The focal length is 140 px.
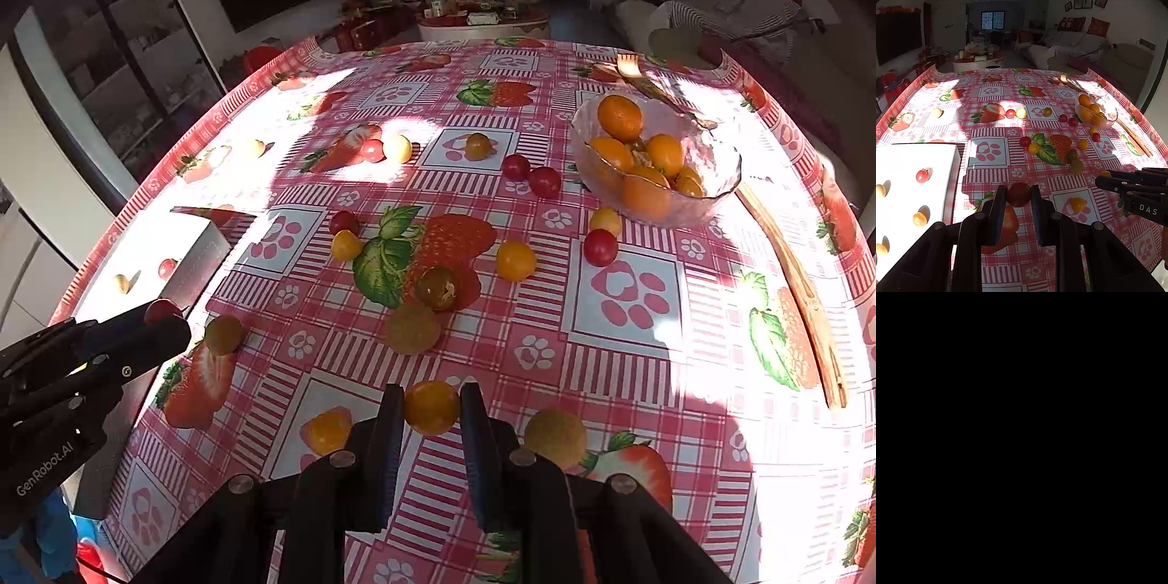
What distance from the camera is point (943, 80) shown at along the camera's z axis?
46.5cm

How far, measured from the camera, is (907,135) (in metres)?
0.244

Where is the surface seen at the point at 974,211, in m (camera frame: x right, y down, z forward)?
(-0.063, 0.087, 0.162)

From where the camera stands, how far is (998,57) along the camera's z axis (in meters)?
1.608

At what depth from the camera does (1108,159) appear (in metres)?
0.250

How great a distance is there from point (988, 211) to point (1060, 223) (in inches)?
1.76

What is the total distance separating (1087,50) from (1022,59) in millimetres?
1590

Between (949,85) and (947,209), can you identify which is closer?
(947,209)

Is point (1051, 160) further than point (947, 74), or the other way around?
point (947, 74)

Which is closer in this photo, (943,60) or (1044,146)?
(1044,146)

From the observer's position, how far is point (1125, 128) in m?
0.336

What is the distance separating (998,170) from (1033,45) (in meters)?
2.767

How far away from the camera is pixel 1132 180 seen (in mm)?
143

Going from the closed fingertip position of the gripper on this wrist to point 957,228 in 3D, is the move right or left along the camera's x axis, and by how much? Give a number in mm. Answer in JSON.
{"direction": "left", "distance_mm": 33}

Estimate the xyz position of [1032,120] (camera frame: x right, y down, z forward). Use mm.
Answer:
(24, -58, 308)

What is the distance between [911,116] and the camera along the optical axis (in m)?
0.292

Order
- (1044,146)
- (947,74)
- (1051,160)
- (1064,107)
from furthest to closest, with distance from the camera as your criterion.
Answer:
(947,74) > (1064,107) > (1044,146) > (1051,160)

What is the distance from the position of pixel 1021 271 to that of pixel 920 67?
10.966 feet

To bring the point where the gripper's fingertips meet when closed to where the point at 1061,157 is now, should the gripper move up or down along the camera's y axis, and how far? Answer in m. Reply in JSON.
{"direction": "up", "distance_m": 0.021}

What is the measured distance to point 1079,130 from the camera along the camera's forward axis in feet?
0.997

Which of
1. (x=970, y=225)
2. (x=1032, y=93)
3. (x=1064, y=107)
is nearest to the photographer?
(x=970, y=225)

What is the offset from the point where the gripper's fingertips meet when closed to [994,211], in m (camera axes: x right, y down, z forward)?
(-0.013, -0.002, -0.052)

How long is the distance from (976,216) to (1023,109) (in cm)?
26.2

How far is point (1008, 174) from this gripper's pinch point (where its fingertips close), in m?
0.082

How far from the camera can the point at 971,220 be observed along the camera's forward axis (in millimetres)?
64

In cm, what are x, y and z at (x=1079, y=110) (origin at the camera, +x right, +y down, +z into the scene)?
(14.2, -8.9, 31.4)

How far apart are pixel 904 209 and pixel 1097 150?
0.370 m
